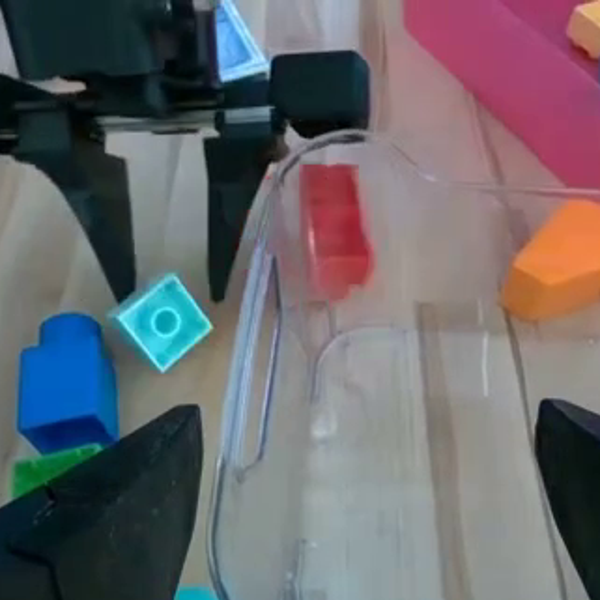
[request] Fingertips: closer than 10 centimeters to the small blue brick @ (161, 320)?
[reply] no
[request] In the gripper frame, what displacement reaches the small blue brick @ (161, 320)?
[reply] 8.3 centimeters to the left, then 3.3 centimeters down, then 15.8 centimeters forward
